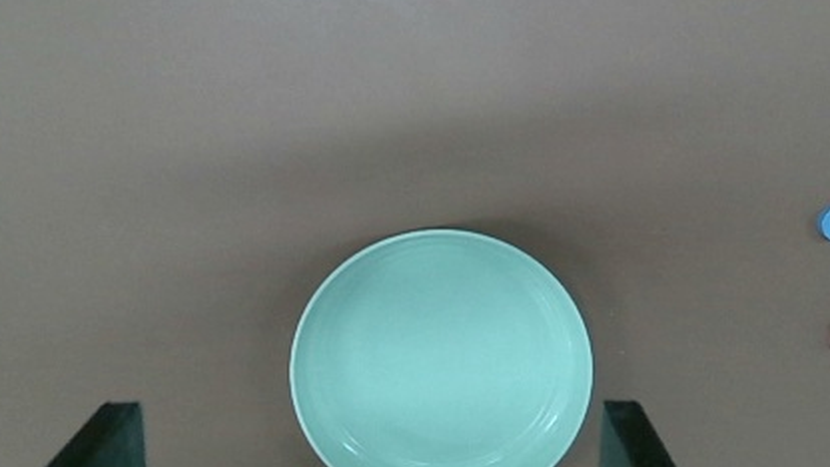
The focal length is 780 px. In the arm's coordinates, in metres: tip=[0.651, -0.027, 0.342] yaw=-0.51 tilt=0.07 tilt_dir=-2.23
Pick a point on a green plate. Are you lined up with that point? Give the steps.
Green plate: pixel (441, 372)
Going straight down, the gripper lands at: (413, 138)
Error right in the image ≈ 0.016 m
Error up in the image ≈ -0.160 m
Image right, in the arm's axes = (cos(yaw), sin(yaw)) = (cos(-0.51), sin(-0.51)) = (0.873, -0.488)
Image up, in the arm's axes = (-sin(yaw), cos(yaw)) = (0.488, 0.873)
Move = error right × image right + error up × image up = 0.016 × (0.873, -0.488) + (-0.160) × (0.488, 0.873) = (-0.064, -0.147) m
Target = tip + move = (0.651, -0.027) + (-0.064, -0.147) = (0.587, -0.174) m
Distance to move = √((-0.064)² + (-0.147)²) = 0.160 m
Lined up (within 0.02 m)? 0.160 ≥ 0.02, so no
